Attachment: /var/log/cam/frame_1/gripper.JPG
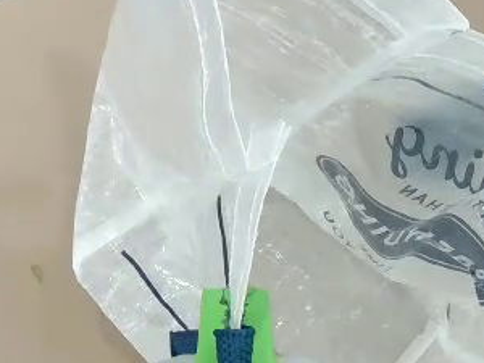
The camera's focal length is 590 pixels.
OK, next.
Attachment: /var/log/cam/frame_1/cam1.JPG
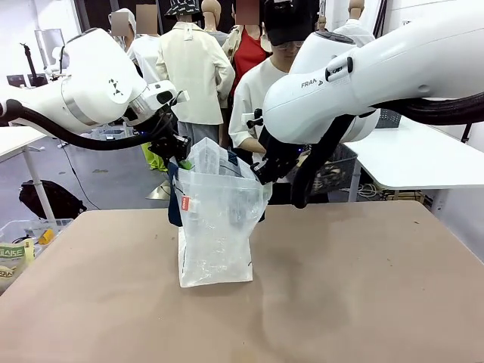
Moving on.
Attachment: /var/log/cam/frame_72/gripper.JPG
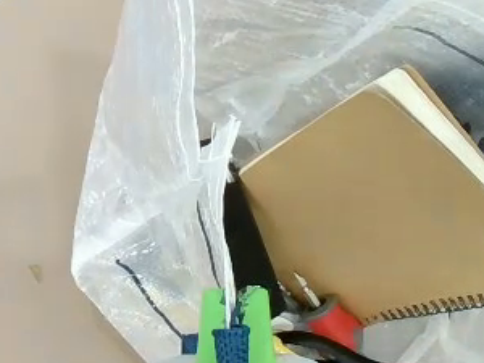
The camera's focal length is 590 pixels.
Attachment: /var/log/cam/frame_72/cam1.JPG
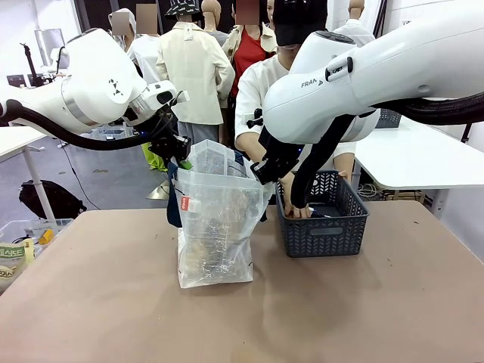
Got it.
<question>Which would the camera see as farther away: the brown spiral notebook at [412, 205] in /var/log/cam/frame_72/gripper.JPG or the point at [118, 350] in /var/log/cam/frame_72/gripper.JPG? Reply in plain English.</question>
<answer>The point at [118, 350] in /var/log/cam/frame_72/gripper.JPG sits farther back.</answer>
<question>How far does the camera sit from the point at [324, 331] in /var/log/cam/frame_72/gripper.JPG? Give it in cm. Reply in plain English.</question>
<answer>The camera is 34.5 centimeters from the point at [324, 331] in /var/log/cam/frame_72/gripper.JPG.</answer>
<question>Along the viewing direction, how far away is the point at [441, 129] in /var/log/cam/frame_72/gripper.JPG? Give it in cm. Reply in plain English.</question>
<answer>Somewhere near 20.1 centimeters.</answer>
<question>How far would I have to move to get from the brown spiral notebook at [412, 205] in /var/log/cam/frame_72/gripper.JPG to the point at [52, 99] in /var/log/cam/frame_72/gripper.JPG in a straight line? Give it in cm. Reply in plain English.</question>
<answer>I'd say 26.1 centimeters.</answer>
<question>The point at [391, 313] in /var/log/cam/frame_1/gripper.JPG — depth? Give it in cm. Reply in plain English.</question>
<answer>It's 41.1 centimeters away.</answer>
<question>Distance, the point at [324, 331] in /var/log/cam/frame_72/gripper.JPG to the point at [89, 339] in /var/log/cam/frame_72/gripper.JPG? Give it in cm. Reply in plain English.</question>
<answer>Straight line: 16.1 centimeters.</answer>
